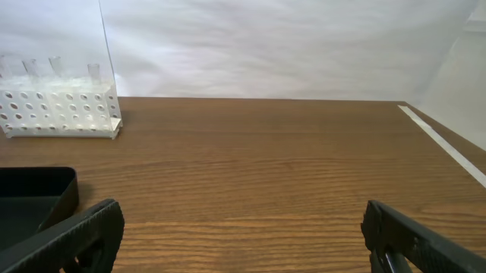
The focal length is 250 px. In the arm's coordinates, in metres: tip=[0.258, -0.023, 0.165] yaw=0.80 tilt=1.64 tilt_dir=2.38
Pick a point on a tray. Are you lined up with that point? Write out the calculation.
Tray: at (39, 196)
Spot straight below the gripper: below the image
Error right in the image ≈ -0.260 m
Error up in the image ≈ 0.146 m
Image right, in the arm's axes = (cos(yaw), sin(yaw)) = (cos(0.80), sin(0.80)) = (0.697, 0.717)
Image up, in the arm's axes = (-sin(yaw), cos(yaw)) = (-0.717, 0.697)
Move = error right * image right + error up * image up = -0.260 * (0.697, 0.717) + 0.146 * (-0.717, 0.697) = (-0.286, -0.085) m
New position = tip + move = (0.258, -0.023) + (-0.286, -0.085) = (-0.028, -0.108) m
Distance to move = sqrt((-0.286)^2 + (-0.085)^2) = 0.298 m
Lined up (within 0.02 m)? 0.298 >= 0.02, so no
